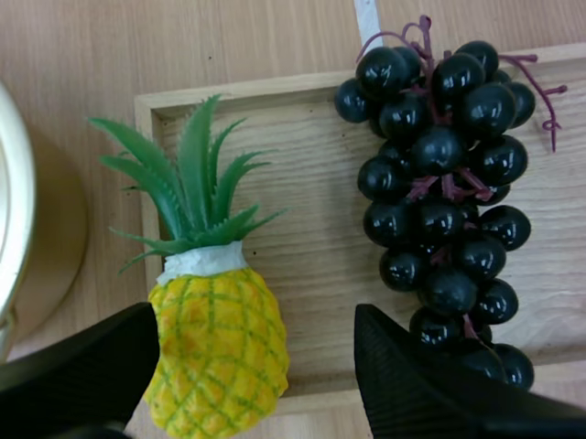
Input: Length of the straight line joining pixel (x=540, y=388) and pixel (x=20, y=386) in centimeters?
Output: 21.8
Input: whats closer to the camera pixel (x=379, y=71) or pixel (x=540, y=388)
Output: pixel (x=379, y=71)
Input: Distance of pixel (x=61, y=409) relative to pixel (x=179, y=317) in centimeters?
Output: 5.6
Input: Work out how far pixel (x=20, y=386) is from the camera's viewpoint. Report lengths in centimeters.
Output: 6.1
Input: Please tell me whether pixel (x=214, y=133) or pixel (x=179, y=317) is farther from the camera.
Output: pixel (x=214, y=133)
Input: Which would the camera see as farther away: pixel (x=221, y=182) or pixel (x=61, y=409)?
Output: pixel (x=221, y=182)
